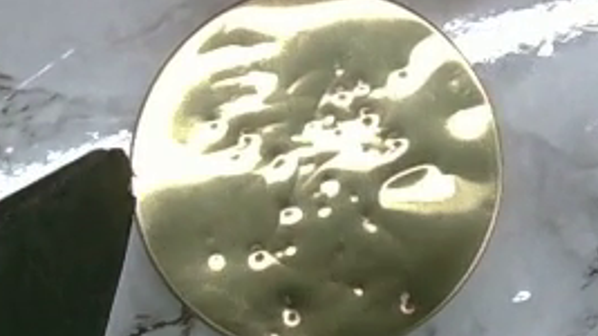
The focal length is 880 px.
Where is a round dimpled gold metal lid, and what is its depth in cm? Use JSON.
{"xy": [319, 151], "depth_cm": 19.6}
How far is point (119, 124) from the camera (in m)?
0.199
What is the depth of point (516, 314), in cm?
20.8
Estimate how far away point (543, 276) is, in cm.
21.0
